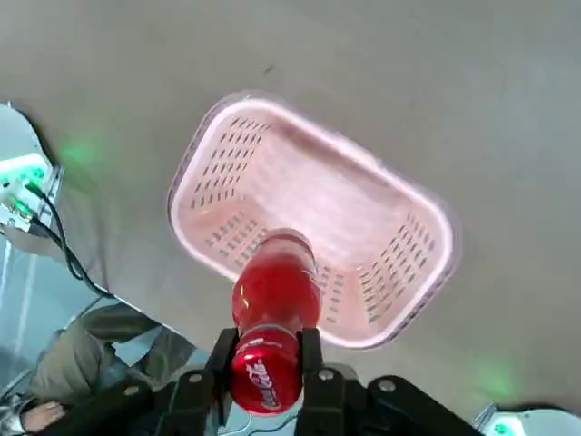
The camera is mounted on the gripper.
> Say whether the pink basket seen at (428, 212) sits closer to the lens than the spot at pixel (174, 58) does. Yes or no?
yes
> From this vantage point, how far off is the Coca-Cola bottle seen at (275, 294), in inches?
6.7 inches
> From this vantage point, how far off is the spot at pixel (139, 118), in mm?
562 millimetres
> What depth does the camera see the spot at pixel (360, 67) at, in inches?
18.6 inches
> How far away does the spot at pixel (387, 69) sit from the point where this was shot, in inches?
18.3 inches
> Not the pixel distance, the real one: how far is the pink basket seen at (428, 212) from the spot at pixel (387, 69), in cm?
21.9 centimetres
